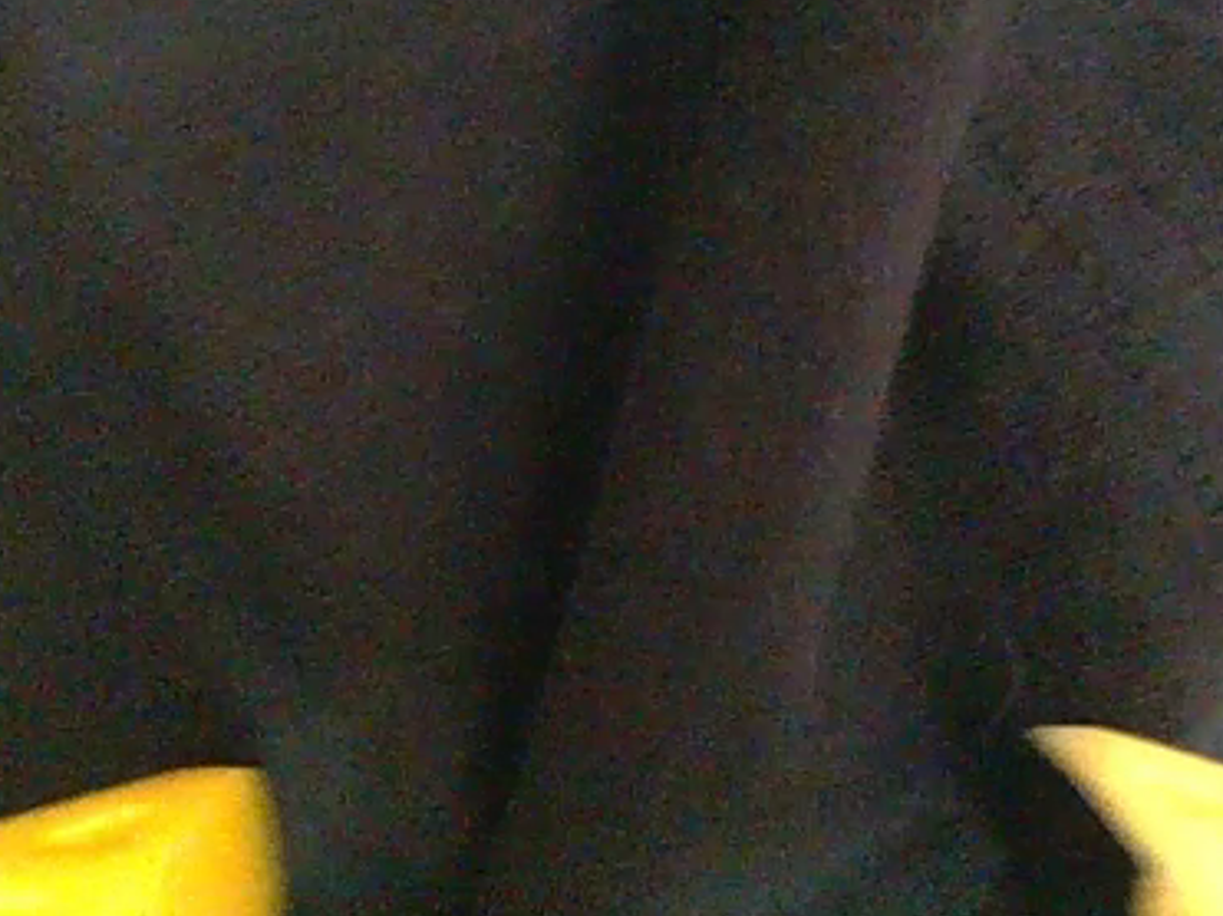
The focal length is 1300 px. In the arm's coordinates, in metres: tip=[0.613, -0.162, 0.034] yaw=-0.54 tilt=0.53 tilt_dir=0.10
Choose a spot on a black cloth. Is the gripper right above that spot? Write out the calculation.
Black cloth: at (588, 199)
Spot straight below the gripper: (611, 771)
Error right in the picture ≈ 0.003 m
Error up in the picture ≈ 0.042 m
Picture right, in the arm's axes = (cos(yaw), sin(yaw)) = (cos(-0.54), sin(-0.54)) = (0.858, -0.514)
Picture up, in the arm's axes = (-sin(yaw), cos(yaw)) = (0.514, 0.858)
Move = error right · picture right + error up · picture up = 0.003 · (0.858, -0.514) + 0.042 · (0.514, 0.858) = (0.024, 0.034) m
Goal = tip + move = (0.613, -0.162) + (0.024, 0.034) = (0.637, -0.128) m
Distance to move = √(0.024² + 0.034²) = 0.042 m
Lined up (within 0.02 m)? 0.042 ≥ 0.02, so no
